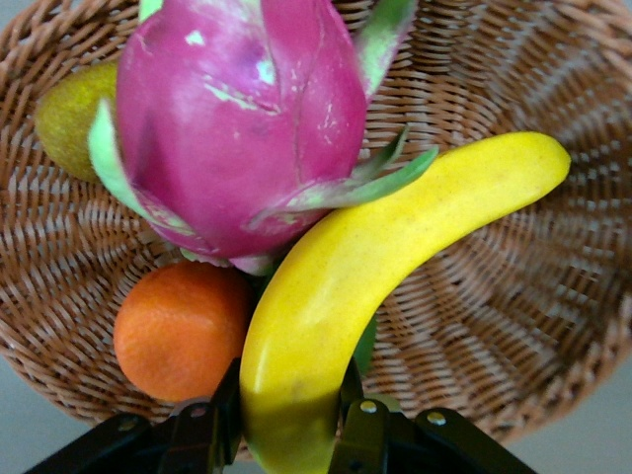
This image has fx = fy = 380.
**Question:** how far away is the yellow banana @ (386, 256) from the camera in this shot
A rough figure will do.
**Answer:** 13 centimeters

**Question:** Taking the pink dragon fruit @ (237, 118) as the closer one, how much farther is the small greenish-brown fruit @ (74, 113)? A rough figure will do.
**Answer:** 7 centimeters

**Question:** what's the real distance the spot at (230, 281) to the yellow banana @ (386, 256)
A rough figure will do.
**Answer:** 9 centimeters

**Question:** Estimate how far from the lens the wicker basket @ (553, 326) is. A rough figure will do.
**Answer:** 19 centimeters

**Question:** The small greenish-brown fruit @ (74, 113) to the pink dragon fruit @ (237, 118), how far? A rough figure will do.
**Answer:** 11 centimeters

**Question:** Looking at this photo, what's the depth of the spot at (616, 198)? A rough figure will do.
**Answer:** 17 centimeters

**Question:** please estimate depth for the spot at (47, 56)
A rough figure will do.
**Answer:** 18 centimeters

